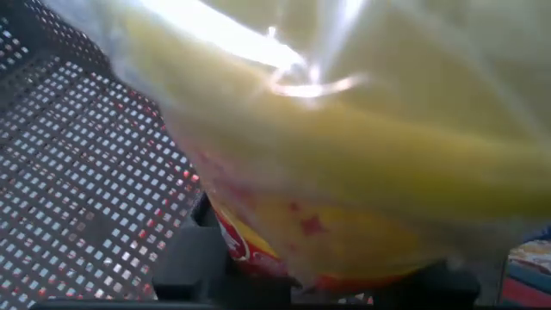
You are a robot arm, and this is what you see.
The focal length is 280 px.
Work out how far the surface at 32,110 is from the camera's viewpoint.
29.5 centimetres

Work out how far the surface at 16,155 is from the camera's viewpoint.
28.3 centimetres

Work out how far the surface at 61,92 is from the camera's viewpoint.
30.5 centimetres

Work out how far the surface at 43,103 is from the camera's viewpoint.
29.8 centimetres

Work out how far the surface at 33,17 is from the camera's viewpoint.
30.2 centimetres

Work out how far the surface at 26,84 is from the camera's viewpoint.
30.7 centimetres

